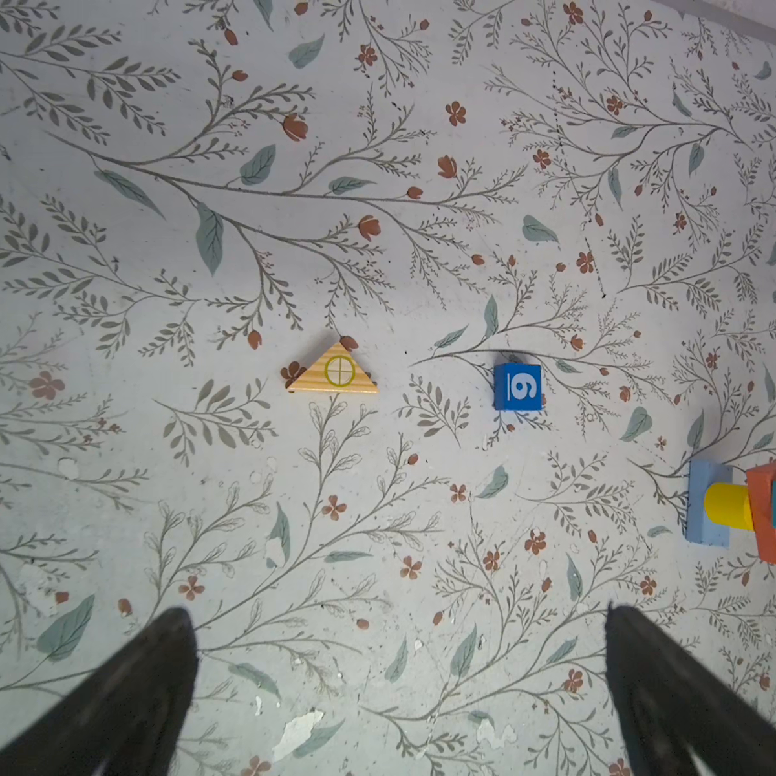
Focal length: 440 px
[request] What's the blue cube at pixel (x=517, y=378)'s width, in metres? Format: JSON
[reply] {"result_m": 0.035}
[request] Say the depth of the wooden triangle at pixel (x=335, y=376). Give it in metres. Format: JSON
[reply] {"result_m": 0.263}
